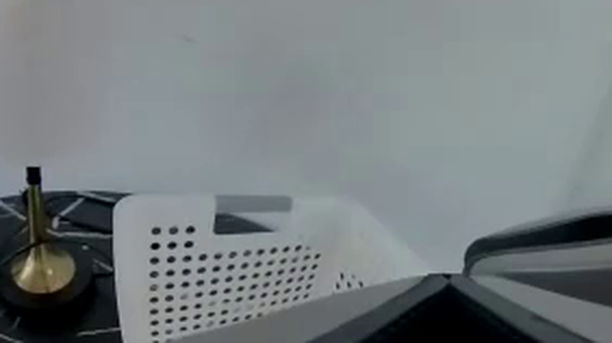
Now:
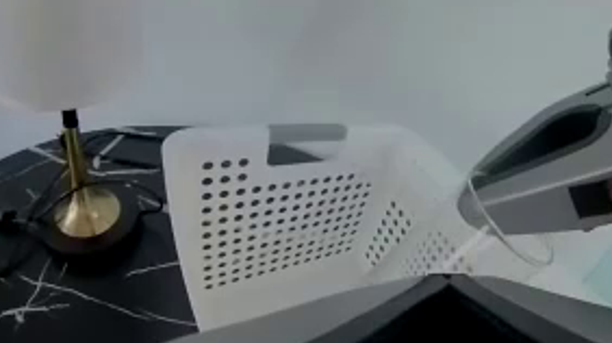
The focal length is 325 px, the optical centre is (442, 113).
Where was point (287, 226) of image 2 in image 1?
[234, 296]
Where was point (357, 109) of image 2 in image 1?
[303, 185]
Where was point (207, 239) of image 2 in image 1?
[154, 304]
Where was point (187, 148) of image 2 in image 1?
[137, 213]
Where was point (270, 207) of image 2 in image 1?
[216, 275]
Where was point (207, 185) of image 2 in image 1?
[154, 250]
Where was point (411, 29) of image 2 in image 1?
[366, 105]
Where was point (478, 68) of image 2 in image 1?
[433, 141]
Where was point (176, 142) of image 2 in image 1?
[127, 207]
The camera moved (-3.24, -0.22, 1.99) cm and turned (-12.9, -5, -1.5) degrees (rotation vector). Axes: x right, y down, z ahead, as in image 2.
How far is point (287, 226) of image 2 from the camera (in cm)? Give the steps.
In image 1: (234, 296)
Lens distortion: too large to triangulate
Depth by eye ≈ 32.3 cm
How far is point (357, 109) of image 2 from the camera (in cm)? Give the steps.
In image 1: (303, 185)
Lens distortion: too large to triangulate
Depth by eye ≈ 61.9 cm
